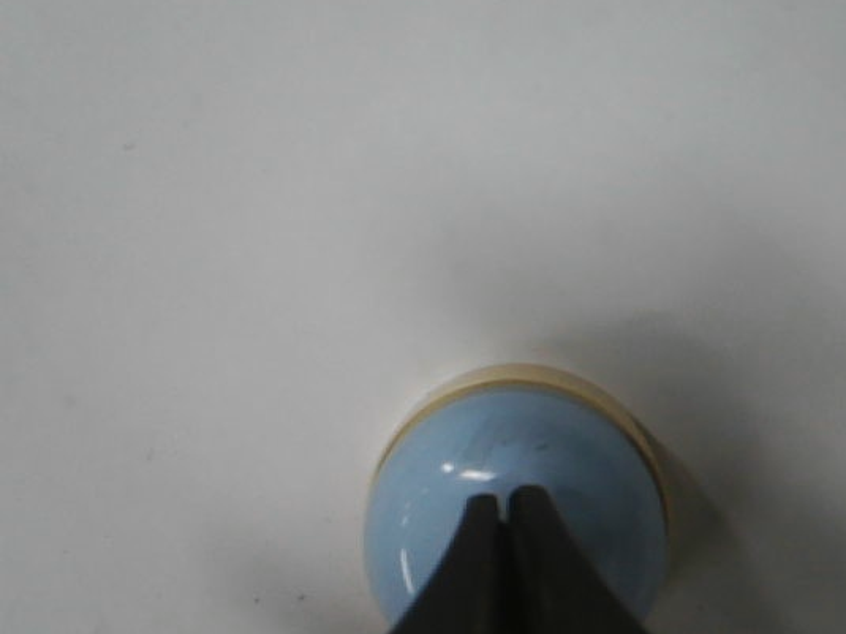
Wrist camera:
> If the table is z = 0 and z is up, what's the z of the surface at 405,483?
30 millimetres
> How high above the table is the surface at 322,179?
0 millimetres
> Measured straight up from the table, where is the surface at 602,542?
32 millimetres
